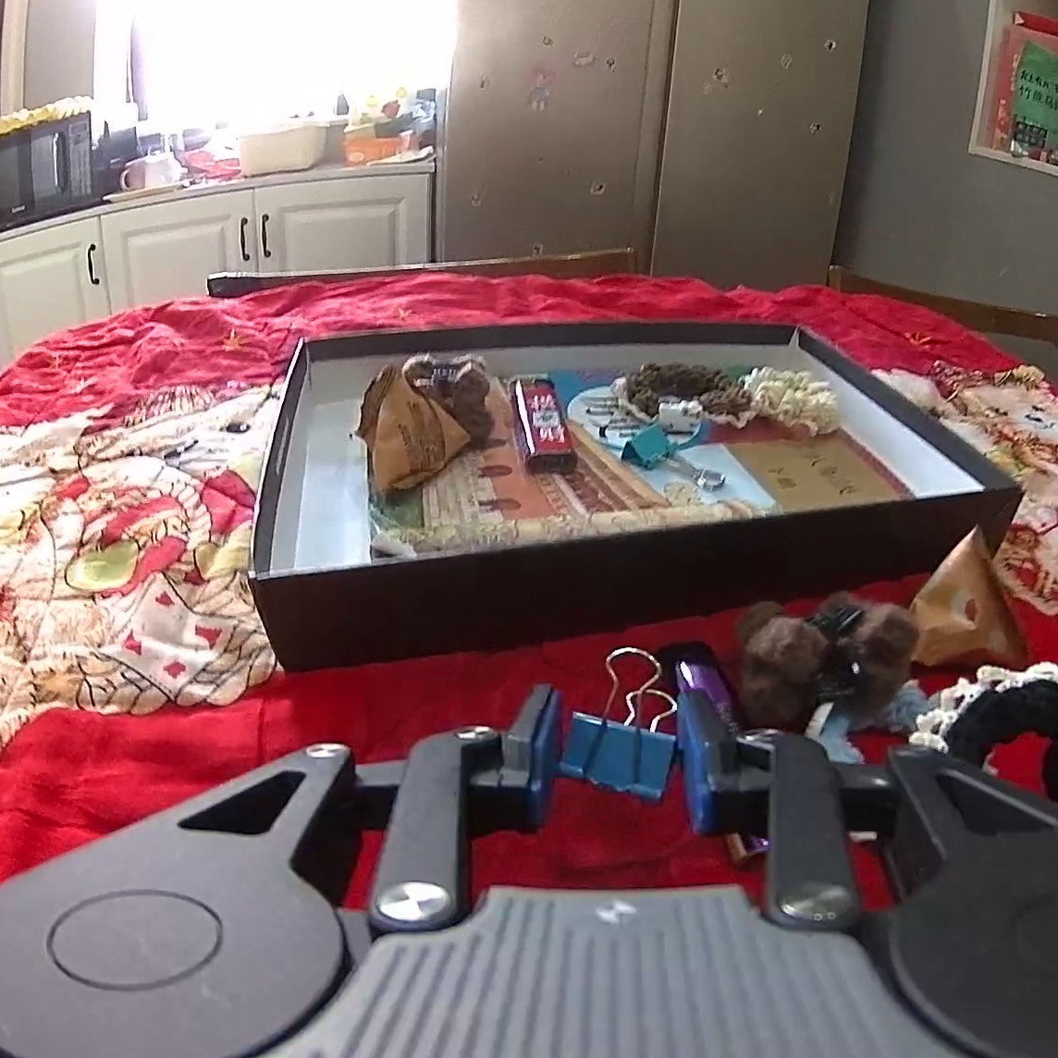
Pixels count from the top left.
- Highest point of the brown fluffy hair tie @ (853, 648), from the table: 3.9 centimeters.
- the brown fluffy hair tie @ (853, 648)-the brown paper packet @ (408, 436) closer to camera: The brown fluffy hair tie.
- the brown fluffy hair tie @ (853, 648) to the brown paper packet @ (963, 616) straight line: 6.1 centimeters.
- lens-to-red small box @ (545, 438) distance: 32.1 centimeters.
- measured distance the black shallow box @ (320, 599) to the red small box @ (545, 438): 15.2 centimeters.
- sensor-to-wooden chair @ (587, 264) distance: 68.4 centimeters.
